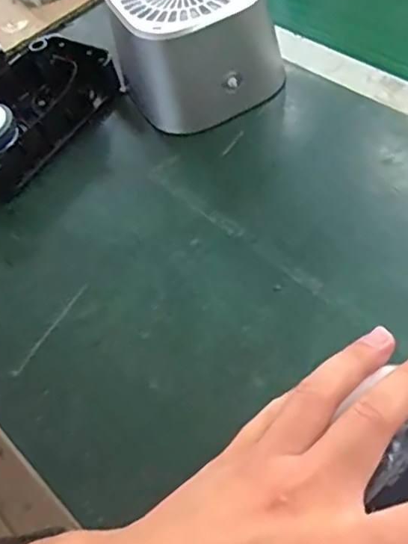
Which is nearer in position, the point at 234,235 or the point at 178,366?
the point at 178,366

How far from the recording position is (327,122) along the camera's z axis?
500mm

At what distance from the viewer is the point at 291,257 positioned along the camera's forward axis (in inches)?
17.05

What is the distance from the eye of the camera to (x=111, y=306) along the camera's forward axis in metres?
0.433

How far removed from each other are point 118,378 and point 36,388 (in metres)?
0.057

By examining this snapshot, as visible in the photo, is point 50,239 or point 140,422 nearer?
point 140,422

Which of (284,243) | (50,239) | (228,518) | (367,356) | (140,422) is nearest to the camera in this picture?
(228,518)

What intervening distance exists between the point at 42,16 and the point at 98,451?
477mm

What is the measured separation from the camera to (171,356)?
15.96 inches

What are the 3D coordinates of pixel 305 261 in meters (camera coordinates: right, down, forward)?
(0.074, -0.008, 0.430)

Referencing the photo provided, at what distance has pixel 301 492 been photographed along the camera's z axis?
22.7 centimetres

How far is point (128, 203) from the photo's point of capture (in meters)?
0.476

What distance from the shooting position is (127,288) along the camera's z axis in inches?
17.23

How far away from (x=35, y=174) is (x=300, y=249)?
238 millimetres

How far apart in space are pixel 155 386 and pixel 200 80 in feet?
0.808

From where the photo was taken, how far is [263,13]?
466mm

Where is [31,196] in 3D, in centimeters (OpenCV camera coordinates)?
(-14.6, -6.5, 51.1)

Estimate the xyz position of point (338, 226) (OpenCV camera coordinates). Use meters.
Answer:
(0.102, -0.035, 0.443)

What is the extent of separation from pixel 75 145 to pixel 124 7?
0.128 m

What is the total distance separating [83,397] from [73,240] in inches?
5.06

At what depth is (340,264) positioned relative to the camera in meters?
0.423

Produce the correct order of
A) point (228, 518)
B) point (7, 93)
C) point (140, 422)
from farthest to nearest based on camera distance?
point (7, 93) → point (140, 422) → point (228, 518)

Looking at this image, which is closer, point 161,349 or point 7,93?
point 161,349
